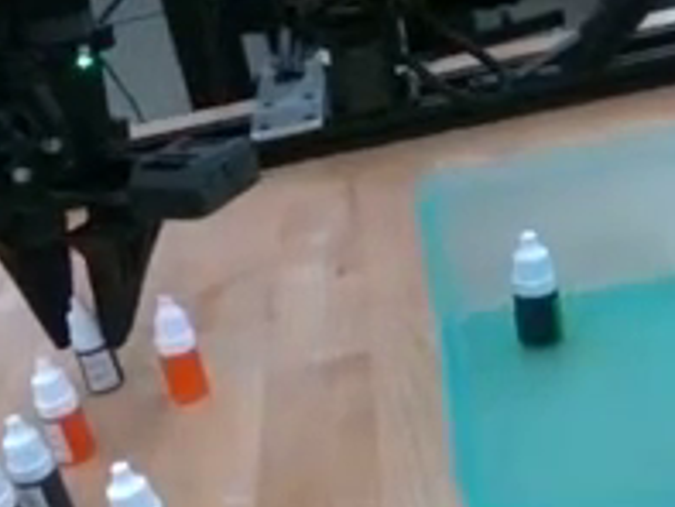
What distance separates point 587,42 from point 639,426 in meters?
0.393

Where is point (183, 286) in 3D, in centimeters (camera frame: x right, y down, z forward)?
(-8.7, 1.9, 61.7)

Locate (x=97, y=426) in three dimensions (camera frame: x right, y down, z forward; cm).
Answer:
(-11.0, 7.9, 49.3)

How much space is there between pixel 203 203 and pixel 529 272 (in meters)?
0.138

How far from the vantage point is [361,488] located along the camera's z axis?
411 mm

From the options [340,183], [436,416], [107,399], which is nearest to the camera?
[436,416]

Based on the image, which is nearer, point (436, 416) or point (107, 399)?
point (436, 416)

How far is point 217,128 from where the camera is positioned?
32.43 inches

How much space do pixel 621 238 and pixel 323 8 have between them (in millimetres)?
310

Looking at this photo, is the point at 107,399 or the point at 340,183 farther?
the point at 340,183

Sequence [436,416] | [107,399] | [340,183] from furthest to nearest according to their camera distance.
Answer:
[340,183] > [107,399] > [436,416]

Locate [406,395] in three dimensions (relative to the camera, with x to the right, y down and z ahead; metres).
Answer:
(0.028, 0.060, 0.467)

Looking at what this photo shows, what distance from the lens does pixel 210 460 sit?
17.64 inches

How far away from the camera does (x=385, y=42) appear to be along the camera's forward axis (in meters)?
0.764

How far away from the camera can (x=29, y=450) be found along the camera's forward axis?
1.361 ft

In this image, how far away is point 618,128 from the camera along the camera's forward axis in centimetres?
69.8

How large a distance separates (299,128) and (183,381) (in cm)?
31.2

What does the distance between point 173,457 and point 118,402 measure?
0.066 metres

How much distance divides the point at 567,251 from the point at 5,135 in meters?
0.249

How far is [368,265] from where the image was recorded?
59.0 cm

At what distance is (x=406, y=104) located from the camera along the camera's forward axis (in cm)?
77.1

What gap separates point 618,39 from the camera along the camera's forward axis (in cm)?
75.1
